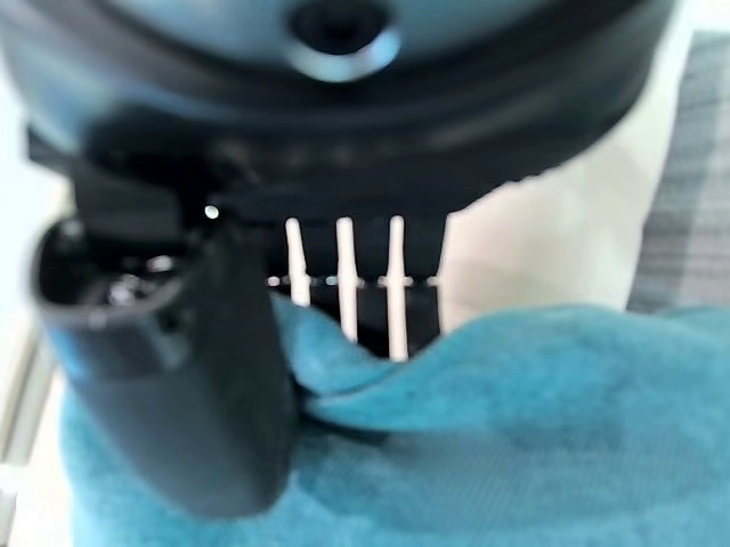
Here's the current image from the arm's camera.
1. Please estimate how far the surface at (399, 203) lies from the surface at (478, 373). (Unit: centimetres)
I get 4.8 centimetres.
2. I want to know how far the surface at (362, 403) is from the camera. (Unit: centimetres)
Looks like 9.2 centimetres.
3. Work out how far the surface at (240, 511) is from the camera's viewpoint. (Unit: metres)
Maybe 0.086 metres.
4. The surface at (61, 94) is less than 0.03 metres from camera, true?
no
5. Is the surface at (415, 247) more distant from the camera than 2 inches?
yes
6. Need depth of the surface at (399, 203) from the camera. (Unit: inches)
Depth: 2.9 inches.
